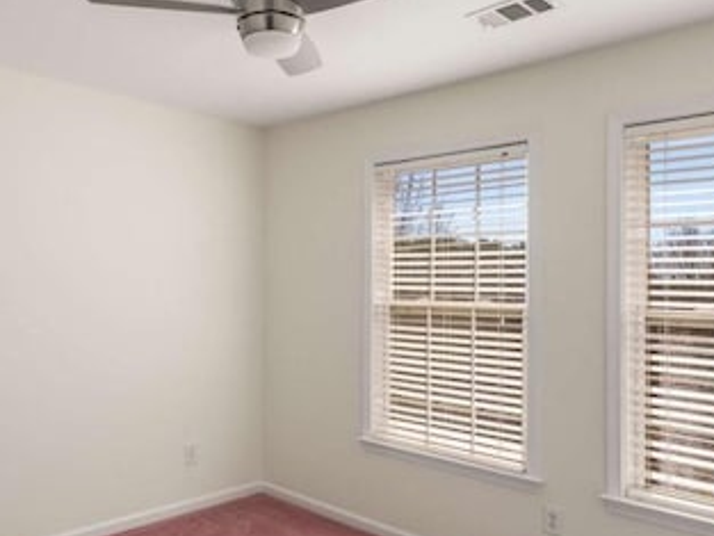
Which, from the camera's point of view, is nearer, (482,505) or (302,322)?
(482,505)

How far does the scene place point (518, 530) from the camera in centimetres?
323

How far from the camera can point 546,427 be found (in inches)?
125

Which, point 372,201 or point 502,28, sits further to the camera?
point 372,201

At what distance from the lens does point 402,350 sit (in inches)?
151

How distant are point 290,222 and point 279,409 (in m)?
1.23

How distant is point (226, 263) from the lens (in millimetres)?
4250

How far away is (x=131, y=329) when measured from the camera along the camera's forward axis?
3690 mm

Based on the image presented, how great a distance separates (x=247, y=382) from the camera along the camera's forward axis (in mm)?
4362

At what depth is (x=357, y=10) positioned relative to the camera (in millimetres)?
2620

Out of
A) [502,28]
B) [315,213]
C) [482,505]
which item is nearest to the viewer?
[502,28]

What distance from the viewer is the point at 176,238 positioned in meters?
3.95

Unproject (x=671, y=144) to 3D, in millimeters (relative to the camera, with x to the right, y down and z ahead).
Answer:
(1259, -496, 2935)

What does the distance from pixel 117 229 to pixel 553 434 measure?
2478 millimetres

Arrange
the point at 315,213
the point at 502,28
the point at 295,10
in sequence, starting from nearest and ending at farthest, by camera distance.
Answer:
1. the point at 295,10
2. the point at 502,28
3. the point at 315,213

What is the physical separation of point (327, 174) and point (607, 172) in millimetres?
1660

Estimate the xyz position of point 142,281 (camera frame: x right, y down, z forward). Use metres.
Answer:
(-1.25, 0.08, 3.75)

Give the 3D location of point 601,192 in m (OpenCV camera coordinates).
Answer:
(1.03, -0.32, 3.07)

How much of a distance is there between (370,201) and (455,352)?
38.7 inches

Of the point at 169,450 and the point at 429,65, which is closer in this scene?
the point at 429,65

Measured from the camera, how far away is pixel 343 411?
158 inches

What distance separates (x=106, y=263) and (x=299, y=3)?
2.09 metres

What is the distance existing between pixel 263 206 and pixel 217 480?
1813mm
